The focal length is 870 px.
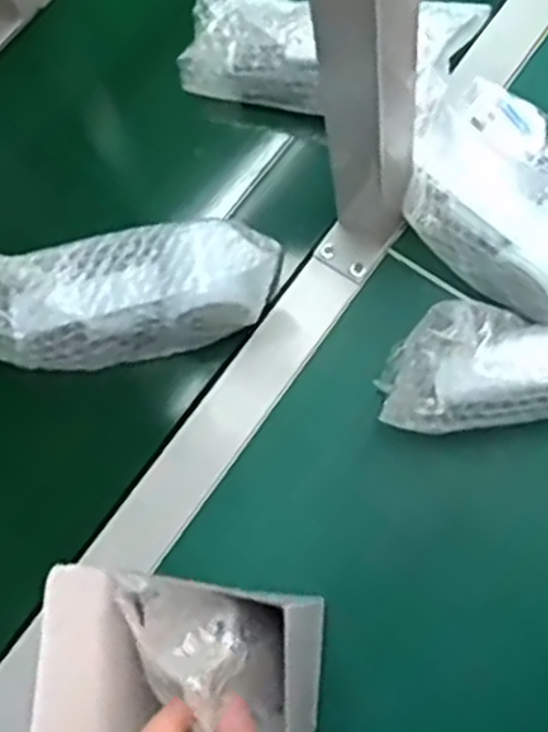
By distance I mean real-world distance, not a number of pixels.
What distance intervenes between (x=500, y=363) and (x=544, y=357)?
31 mm

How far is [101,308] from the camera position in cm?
55.5

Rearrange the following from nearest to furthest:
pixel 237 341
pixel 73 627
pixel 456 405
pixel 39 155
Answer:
1. pixel 73 627
2. pixel 456 405
3. pixel 237 341
4. pixel 39 155

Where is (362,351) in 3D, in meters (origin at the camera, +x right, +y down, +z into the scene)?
(0.062, -0.011, 0.608)

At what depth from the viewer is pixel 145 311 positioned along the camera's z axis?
0.552m

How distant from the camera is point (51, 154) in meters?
0.828

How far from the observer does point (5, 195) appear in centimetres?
81.6

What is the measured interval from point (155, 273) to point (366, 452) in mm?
191

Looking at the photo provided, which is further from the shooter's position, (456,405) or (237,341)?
(237,341)

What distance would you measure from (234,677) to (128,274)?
0.271 m

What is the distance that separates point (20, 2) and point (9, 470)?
1.308 ft

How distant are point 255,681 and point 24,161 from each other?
1.908ft

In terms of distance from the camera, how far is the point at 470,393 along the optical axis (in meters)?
0.515

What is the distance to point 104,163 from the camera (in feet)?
2.848

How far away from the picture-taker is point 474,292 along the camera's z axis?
0.569 m

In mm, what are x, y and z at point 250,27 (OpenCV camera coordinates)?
(-17, -239, 595)

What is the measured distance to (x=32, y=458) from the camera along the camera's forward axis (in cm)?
82.1

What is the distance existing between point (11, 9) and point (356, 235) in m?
0.333

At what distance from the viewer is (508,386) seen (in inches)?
19.97

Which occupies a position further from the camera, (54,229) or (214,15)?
(54,229)

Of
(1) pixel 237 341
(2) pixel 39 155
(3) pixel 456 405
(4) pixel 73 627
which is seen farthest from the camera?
(2) pixel 39 155

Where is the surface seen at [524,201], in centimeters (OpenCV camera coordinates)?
(16.2, -10.7, 53.9)

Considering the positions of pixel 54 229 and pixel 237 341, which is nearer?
pixel 237 341
